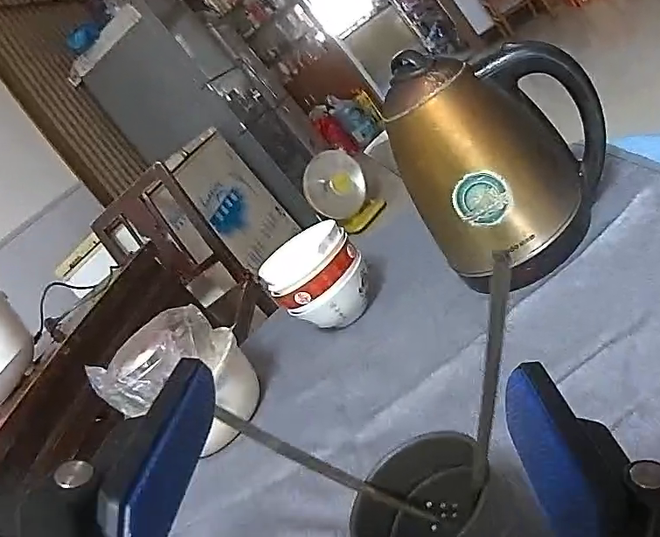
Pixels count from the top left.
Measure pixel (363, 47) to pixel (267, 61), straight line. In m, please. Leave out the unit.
0.87

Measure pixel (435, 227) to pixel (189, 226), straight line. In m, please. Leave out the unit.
1.39

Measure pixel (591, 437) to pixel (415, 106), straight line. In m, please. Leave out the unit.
0.41

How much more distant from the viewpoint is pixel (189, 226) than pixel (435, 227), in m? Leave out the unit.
1.26

